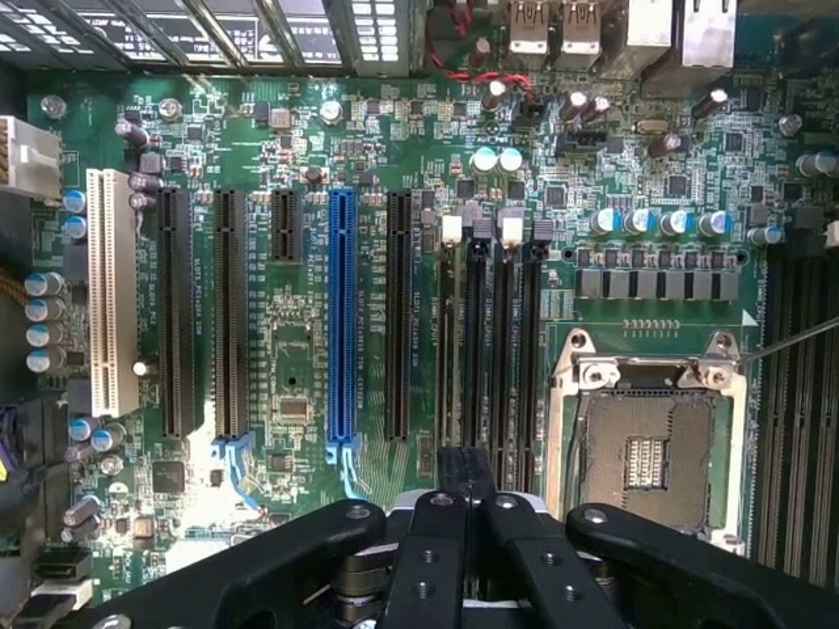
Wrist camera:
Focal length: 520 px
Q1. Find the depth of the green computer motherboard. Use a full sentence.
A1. The green computer motherboard appears at a camera distance of 0.183 metres.

